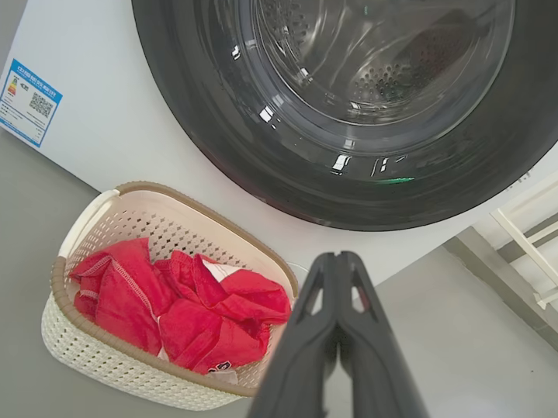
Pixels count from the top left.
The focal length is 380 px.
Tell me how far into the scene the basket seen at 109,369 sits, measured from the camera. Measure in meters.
I'd estimate 0.443 m.
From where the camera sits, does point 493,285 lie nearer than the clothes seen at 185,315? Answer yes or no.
no
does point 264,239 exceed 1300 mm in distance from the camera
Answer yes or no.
no
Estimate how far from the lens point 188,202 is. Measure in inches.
Its depth is about 22.6 in.
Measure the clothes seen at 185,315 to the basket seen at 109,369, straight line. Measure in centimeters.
About 10.1 cm apart.
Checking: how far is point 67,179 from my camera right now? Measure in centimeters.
Depth: 64.9 cm.
